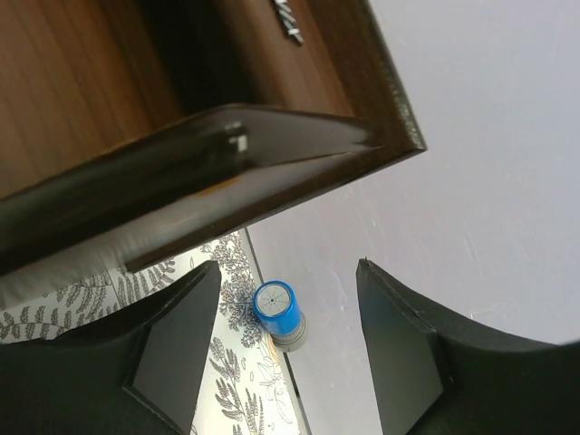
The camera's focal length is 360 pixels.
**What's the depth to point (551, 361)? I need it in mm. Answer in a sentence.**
The image puts point (551, 361) at a depth of 42 mm.

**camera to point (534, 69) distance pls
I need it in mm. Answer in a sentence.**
Point (534, 69) appears at a camera distance of 217 mm.

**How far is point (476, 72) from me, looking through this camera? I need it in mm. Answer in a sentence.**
The camera depth at point (476, 72) is 231 mm.

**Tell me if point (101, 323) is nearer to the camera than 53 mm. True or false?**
False.

